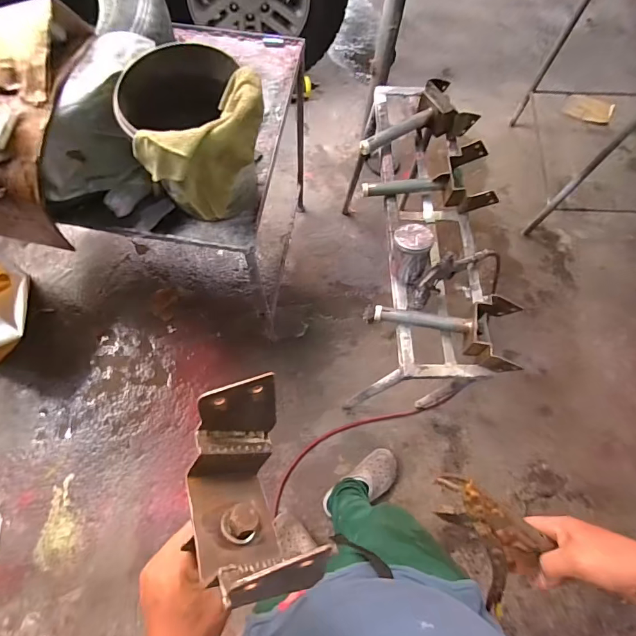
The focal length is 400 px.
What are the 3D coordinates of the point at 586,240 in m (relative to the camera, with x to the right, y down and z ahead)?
(1.122, -0.320, 1.713)

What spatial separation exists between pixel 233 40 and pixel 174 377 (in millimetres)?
1068

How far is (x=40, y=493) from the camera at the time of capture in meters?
1.301

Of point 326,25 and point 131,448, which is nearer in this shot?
point 131,448

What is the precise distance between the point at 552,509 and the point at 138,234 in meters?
1.495

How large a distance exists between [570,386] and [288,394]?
1036mm

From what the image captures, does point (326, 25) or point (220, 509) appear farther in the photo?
point (326, 25)

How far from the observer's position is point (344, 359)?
1510 millimetres

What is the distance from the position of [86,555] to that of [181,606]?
121.7 cm

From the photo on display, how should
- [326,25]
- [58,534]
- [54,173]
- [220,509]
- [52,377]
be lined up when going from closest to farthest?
[220,509]
[54,173]
[58,534]
[52,377]
[326,25]

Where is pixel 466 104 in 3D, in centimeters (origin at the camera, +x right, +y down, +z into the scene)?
(75.9, -109.3, 210.3)

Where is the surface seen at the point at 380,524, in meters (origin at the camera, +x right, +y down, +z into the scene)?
(0.121, 0.401, 0.768)

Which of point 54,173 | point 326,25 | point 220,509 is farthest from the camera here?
point 326,25

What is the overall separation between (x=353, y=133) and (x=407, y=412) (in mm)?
1258

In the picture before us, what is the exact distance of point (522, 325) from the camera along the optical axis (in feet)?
5.023

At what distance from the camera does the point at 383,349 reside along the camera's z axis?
160.0 centimetres

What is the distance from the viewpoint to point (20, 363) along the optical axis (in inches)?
55.42

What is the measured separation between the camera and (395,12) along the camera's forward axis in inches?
46.31

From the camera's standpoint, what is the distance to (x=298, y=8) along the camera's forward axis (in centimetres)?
160.3

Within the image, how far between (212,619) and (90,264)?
154.5 cm

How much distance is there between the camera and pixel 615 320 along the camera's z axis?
5.255ft

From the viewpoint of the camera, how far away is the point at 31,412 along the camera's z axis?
54.21 inches

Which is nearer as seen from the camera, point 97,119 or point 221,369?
point 97,119
